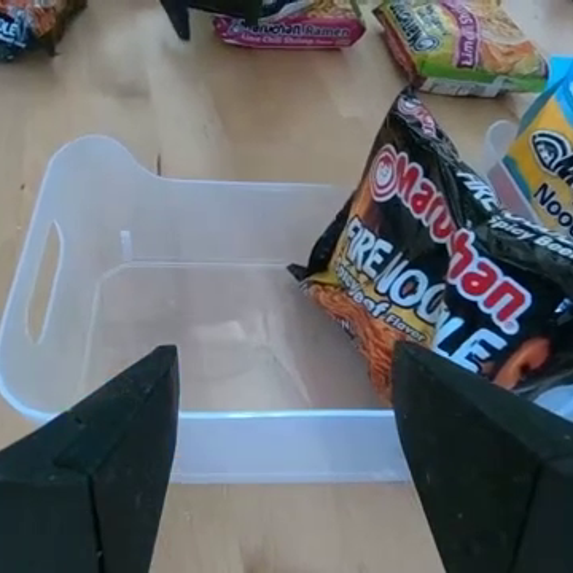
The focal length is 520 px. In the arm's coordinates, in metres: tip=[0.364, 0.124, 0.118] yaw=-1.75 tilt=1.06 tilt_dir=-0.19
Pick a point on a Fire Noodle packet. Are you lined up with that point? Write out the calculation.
Fire Noodle packet: pixel (435, 271)
Going straight down, the gripper lands at: (253, 536)
Error right in the picture ≈ 0.063 m
Error up in the picture ≈ 0.066 m
Picture right, in the arm's axes = (cos(yaw), sin(yaw)) = (cos(-1.75), sin(-1.75)) = (-0.178, -0.984)
Picture up, in the arm's axes = (-sin(yaw), cos(yaw)) = (0.984, -0.178)
Move = error right × picture right + error up × picture up = 0.063 × (-0.178, -0.984) + 0.066 × (0.984, -0.178) = (0.054, -0.074) m
Target = tip + move = (0.364, 0.124) + (0.054, -0.074) = (0.418, 0.050) m
Length of the move = √(0.054² + (-0.074)²) = 0.092 m
Lined up (within 0.02 m)? 0.092 ≥ 0.02, so no
